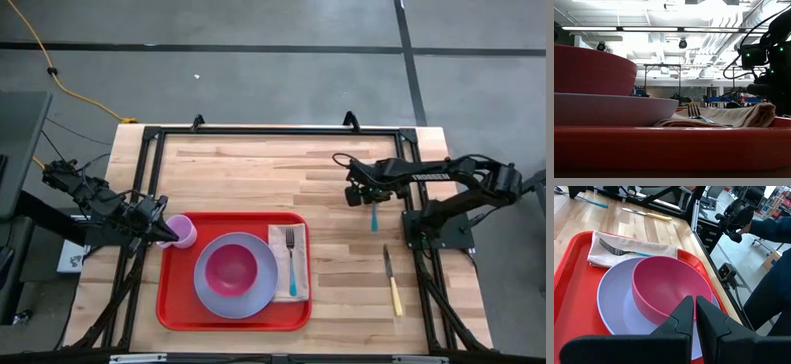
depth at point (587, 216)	51.4cm.
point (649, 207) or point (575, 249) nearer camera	Point (575, 249).
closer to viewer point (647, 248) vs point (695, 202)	Point (647, 248).
